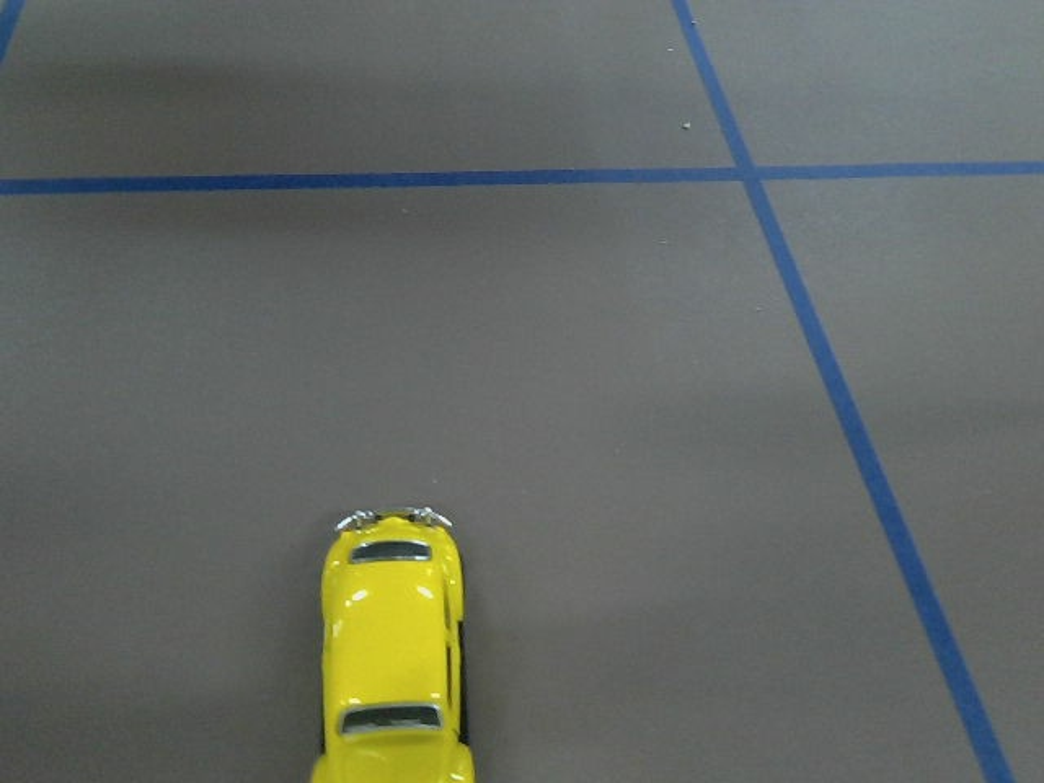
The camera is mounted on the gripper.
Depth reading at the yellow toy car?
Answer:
24.4 cm
